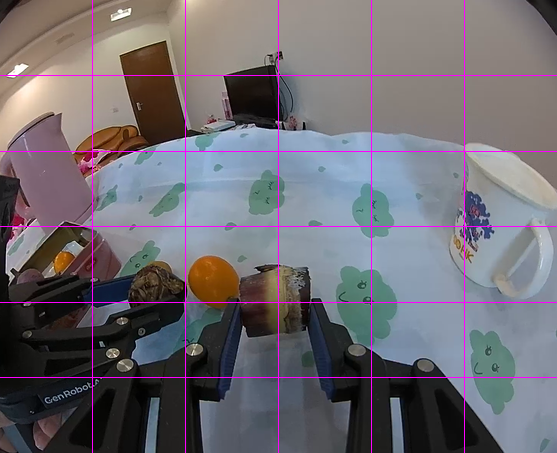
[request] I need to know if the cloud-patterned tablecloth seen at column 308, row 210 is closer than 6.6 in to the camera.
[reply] No.
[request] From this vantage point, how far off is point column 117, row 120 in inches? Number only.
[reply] 121.0
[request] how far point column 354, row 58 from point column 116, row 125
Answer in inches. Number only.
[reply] 155.3
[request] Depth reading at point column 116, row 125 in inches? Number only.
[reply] 121.7
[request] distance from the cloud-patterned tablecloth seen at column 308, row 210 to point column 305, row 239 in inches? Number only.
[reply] 1.7
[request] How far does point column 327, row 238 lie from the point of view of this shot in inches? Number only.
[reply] 8.4
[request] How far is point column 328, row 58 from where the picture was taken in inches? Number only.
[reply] 44.3
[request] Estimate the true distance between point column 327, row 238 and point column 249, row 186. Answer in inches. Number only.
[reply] 4.9
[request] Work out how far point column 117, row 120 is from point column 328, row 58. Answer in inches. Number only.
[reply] 146.9
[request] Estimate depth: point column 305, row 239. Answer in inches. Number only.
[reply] 8.5
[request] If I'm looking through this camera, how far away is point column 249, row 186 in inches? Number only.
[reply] 11.3
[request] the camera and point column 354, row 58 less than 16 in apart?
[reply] No.
